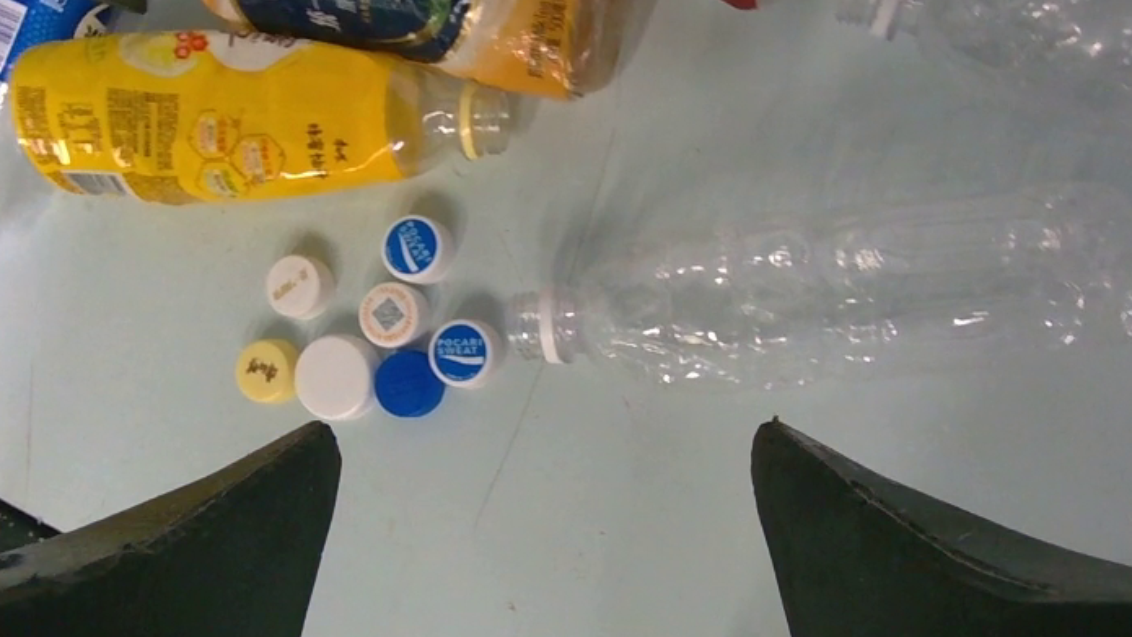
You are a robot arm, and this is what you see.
Q1. Say which is nearer to the lens: the yellow cap at (267, 359) or the dark-blue label at (373, 5). Tell me briefly.
A1. The dark-blue label, I think.

Q2. I'm curious how wide the blue bottle cap at (411, 388) is. Report lengths in centimetres. Round it. Tell me briefly.
A2. I'd say 3 cm.

